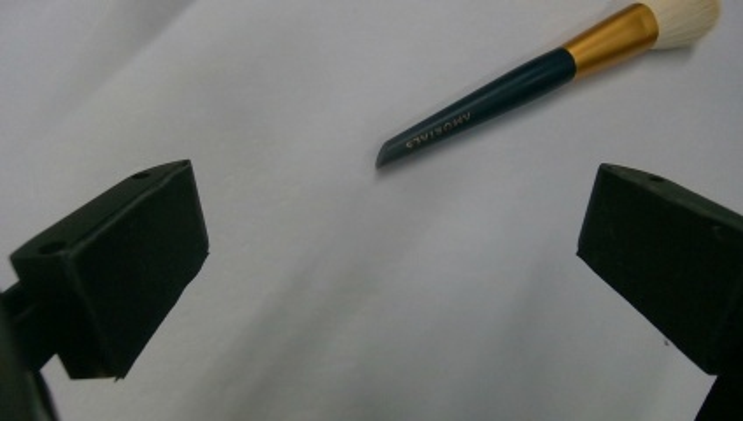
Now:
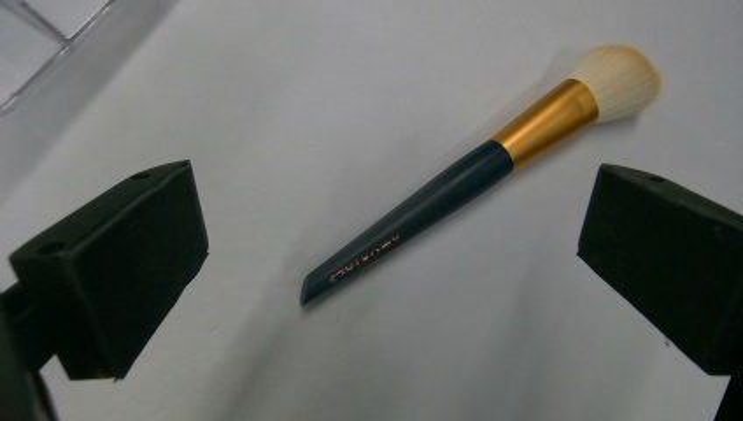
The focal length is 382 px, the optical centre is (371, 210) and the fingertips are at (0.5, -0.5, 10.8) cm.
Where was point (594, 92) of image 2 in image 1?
[657, 13]
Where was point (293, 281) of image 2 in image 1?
[368, 153]
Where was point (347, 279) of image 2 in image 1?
[422, 150]
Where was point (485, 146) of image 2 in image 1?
[554, 52]
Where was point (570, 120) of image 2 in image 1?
[631, 38]
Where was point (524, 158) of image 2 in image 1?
[586, 67]
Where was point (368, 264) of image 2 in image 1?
[442, 138]
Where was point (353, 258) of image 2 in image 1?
[427, 130]
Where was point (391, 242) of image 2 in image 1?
[462, 120]
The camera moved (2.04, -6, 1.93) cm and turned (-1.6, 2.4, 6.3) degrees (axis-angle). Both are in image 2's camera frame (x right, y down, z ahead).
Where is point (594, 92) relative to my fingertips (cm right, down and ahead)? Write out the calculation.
In image 1: (657, 13)
Lens distortion: small
Without the rotation = (657, 13) rotated by (1.6, -2.4, -6.3) degrees = (614, -24)
Parallax in y = -24 - 92 = -116 px
Pixels from centre = -24 - 210 = -234 px
Depth = (focal length * move down - pixels from centre * move ahead) / parallax = (382 * (-6) - (-234) * 1.93) / (-116) = (-2292 - (-451.62)) / (-116) = -1840.38 / (-116) = 15.9 cm
Right of the camera = (x - centre x) * depth / focal length = (594 - 371) * 15.9 / 382 = 9.3 cm
Down from the camera = (y - centre y) * depth / focal length = (92 - 210) * 15.9 / 382 = -4.9 cm
From the fingertips = (right, down, depth) - fingertips = (9.3, -4.9, 15.9) - (0.5, -0.5, 10.8) = (8.8, -4.4, 5.1) cm
Is that point where the fingertips would close? no
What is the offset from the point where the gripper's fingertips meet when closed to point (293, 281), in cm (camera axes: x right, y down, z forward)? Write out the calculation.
In image 1: (368, 153)
Lens distortion: small
Without the rotation = (368, 153) rotated by (1.6, -2.4, -6.3) degrees = (345, 144)
Parallax in y = 144 - 281 = -137 px
Pixels from centre = 144 - 210 = -66 px
Depth = (focal length * move down - pixels from centre * move ahead) / parallax = (382 * (-6) - (-66) * 1.93) / (-137) = (-2292 - (-127.38)) / (-137) = -2164.62 / (-137) = 15.8 cm
Right of the camera = (x - centre x) * depth / focal length = (293 - 371) * 15.8 / 382 = -3.2 cm
Down from the camera = (y - centre y) * depth / focal length = (281 - 210) * 15.8 / 382 = 2.9 cm
From the fingertips = (right, down, depth) - fingertips = (-3.2, 2.9, 15.8) - (0.5, -0.5, 10.8) = (-3.7, 3.4, 5.0) cm
Is that point where the fingertips would close? no
